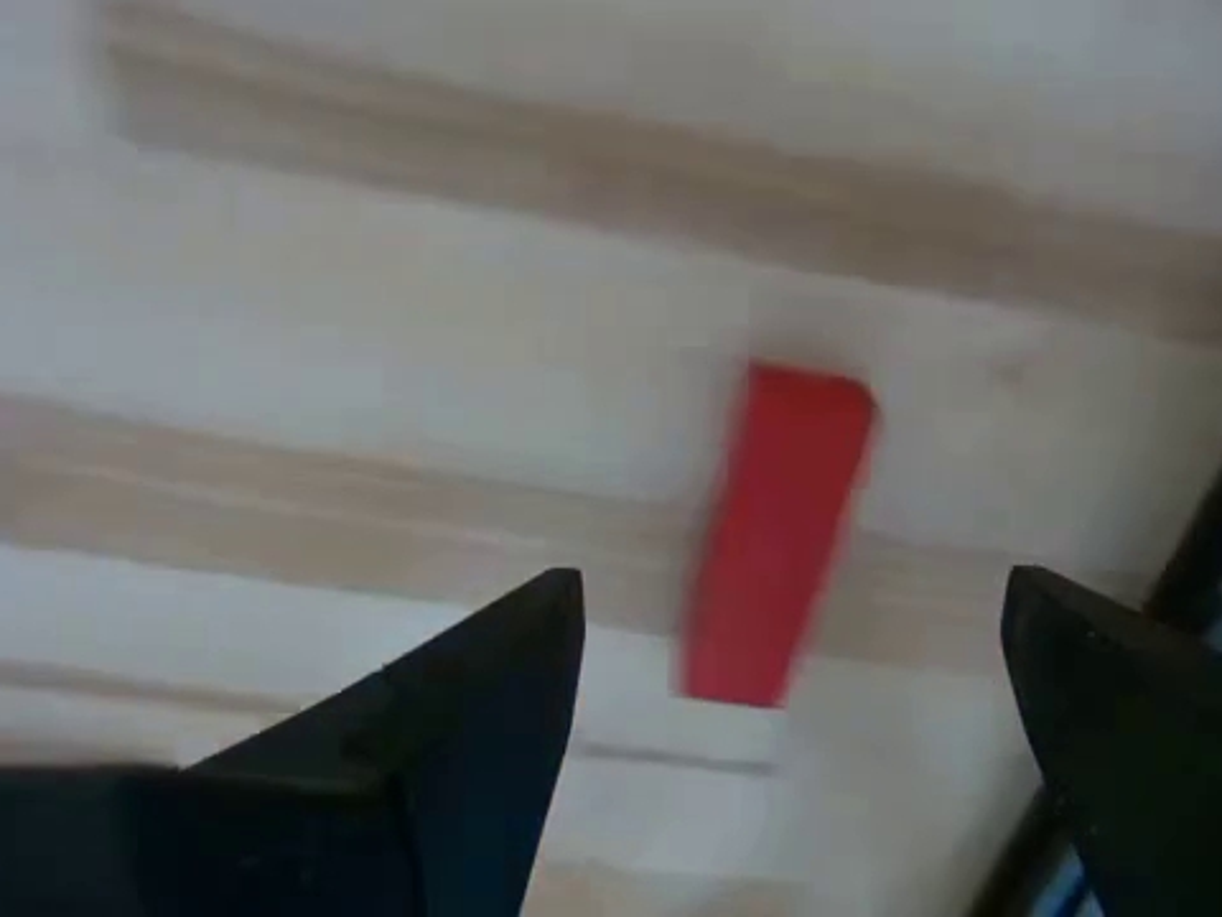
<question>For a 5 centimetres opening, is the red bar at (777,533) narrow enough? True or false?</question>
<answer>true</answer>
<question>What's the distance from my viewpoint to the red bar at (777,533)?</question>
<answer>17.2 centimetres</answer>
